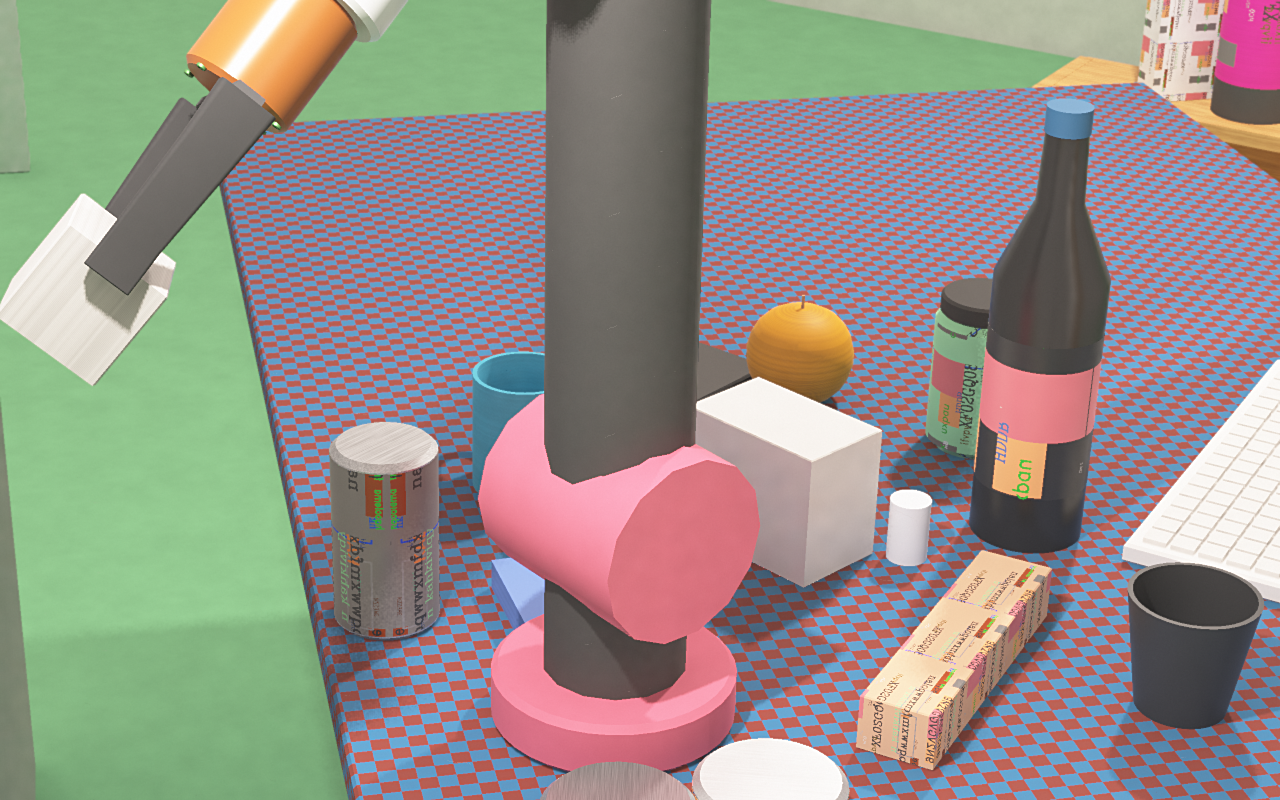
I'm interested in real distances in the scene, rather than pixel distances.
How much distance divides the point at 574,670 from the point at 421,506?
156 mm

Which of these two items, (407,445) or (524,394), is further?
(524,394)

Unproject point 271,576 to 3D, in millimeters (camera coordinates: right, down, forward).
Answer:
(-465, 223, 3005)

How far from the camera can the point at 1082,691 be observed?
1.44 m

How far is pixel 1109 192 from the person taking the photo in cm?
224.2

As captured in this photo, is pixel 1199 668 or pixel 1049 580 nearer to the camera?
pixel 1199 668

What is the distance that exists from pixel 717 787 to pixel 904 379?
2.073ft

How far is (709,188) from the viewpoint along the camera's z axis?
2221 mm

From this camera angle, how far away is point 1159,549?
1578 mm

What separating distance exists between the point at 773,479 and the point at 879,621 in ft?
0.37

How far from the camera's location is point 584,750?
1.33 m

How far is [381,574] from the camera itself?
1447 mm

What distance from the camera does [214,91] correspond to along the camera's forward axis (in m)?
1.03

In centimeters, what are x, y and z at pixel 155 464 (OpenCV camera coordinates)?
(-66.6, 8.9, 327.6)

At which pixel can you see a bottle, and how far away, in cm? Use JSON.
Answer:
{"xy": [1043, 355], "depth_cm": 153.5}

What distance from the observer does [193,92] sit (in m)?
4.75

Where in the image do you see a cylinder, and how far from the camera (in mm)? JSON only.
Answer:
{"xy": [908, 527], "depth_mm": 1564}

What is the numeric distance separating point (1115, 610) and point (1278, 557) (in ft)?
0.41

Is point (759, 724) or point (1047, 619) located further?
point (1047, 619)
